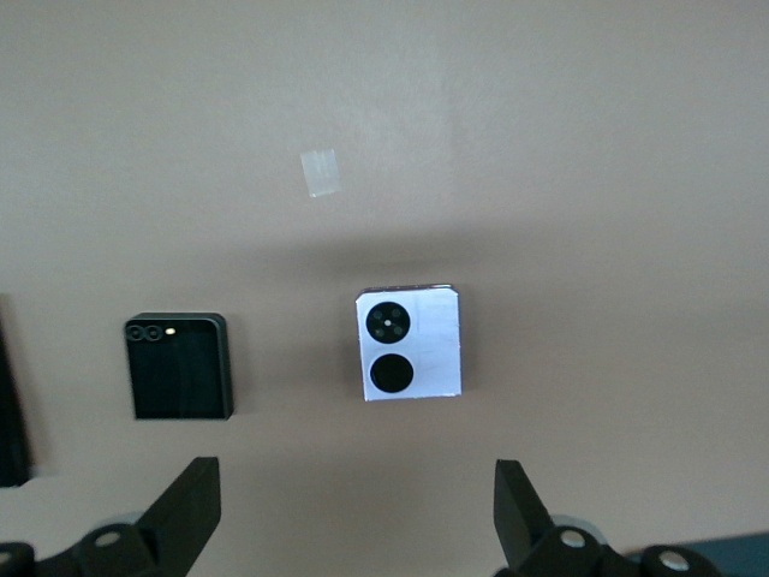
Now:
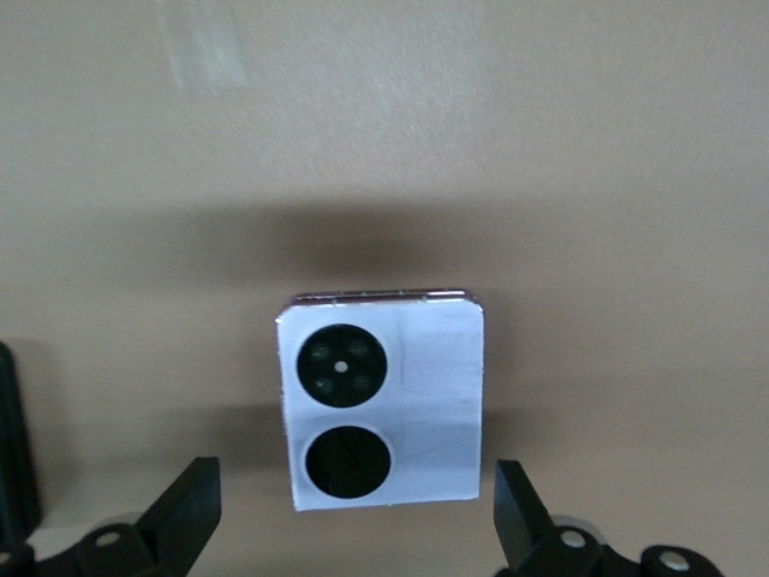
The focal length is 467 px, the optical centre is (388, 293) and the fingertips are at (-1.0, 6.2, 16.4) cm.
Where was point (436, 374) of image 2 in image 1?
[435, 326]
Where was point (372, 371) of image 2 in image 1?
[403, 325]
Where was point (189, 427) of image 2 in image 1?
[311, 358]
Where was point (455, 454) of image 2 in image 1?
[447, 369]
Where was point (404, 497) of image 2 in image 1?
[421, 392]
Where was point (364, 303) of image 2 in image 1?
[398, 291]
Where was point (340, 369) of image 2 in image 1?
[387, 324]
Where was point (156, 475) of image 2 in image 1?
[293, 387]
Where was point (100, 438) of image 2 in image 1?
[266, 366]
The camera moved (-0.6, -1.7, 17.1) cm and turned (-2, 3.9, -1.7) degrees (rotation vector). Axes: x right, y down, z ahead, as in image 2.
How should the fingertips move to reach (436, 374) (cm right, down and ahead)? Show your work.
Match in image 1: (435, 326)
Lens distortion: small
Without the rotation = (435, 326) rotated by (2, -3.9, 1.7) degrees = (402, 310)
Parallax in y = 310 - 374 = -64 px
Pixels from centre = 310 - 293 = 17 px
Depth = (focal length · move down - pixels from centre · move ahead) / parallax = (467 · (-1.7) - 17 · 17.1) / (-64) = (-793.9 - 290.7) / (-64) = -1084.6 / (-64) = 16.9 cm
Right of the camera = (x - centre x) · depth / focal length = (436 - 388) · 16.9 / 467 = 1.7 cm
Down from the camera = (y - centre y) · depth / focal length = (374 - 293) · 16.9 / 467 = 2.9 cm
From the fingertips = (right, down, depth) - fingertips = (1.7, 2.9, 16.9) - (-1.0, 6.2, 16.4) = (2.7, -3.3, 0.5) cm
Between the fingers? no
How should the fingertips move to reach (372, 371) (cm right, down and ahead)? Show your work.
Match in image 1: (403, 325)
Lens distortion: small
Without the rotation = (403, 325) rotated by (2, -3.9, 1.7) degrees = (370, 309)
Parallax in y = 309 - 371 = -62 px
Pixels from centre = 309 - 293 = 16 px
Depth = (focal length · move down - pixels from centre · move ahead) / parallax = (467 · (-1.7) - 16 · 17.1) / (-62) = (-793.9 - 273.6) / (-62) = -1067.5 / (-62) = 17.2 cm
Right of the camera = (x - centre x) · depth / focal length = (372 - 388) · 17.2 / 467 = -0.6 cm
Down from the camera = (y - centre y) · depth / focal length = (371 - 293) · 17.2 / 467 = 2.9 cm
From the fingertips = (right, down, depth) - fingertips = (-0.6, 2.9, 17.2) - (-1.0, 6.2, 16.4) = (0.4, -3.3, 0.8) cm
Between the fingers? no
